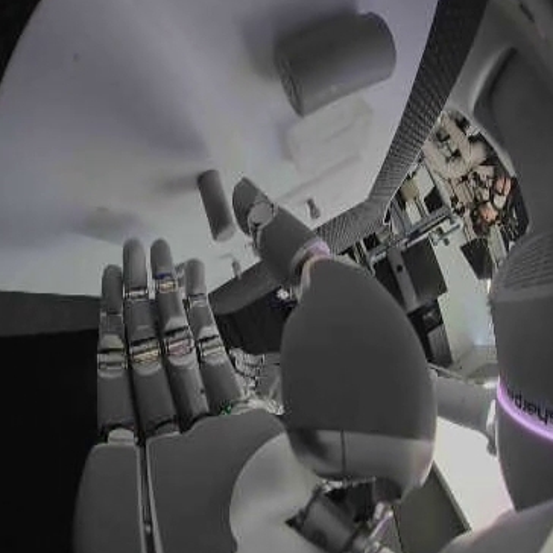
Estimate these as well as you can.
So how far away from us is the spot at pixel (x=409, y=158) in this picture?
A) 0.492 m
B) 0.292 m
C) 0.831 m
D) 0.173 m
B
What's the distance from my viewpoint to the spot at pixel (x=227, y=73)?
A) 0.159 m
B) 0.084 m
B
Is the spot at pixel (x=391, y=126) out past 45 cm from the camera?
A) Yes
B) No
B
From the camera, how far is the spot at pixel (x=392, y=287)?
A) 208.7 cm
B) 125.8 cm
B
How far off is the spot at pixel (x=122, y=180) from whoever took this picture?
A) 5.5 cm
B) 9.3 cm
B
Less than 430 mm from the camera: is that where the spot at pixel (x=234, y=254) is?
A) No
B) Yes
B
